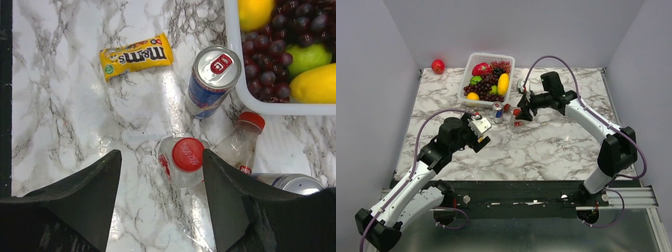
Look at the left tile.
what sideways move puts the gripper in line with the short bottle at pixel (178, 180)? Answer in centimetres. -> The side offset from the fingertips to the short bottle at pixel (178, 180) works out to 1.5 centimetres right.
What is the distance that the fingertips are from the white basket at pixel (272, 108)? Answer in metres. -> The white basket at pixel (272, 108) is located 0.161 metres from the end effector's fingertips.
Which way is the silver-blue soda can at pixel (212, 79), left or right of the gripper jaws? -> With the gripper as reference, the silver-blue soda can at pixel (212, 79) sits to the right.
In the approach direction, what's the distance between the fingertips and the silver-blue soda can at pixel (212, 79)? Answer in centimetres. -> The axial distance from the jaws to the silver-blue soda can at pixel (212, 79) is 9.8 centimetres.
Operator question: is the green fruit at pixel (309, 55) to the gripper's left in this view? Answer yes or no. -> no
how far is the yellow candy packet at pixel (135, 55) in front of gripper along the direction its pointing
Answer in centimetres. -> Moving straight along its axis, the tool tip reaches the level of the yellow candy packet at pixel (135, 55) after 22.8 centimetres.
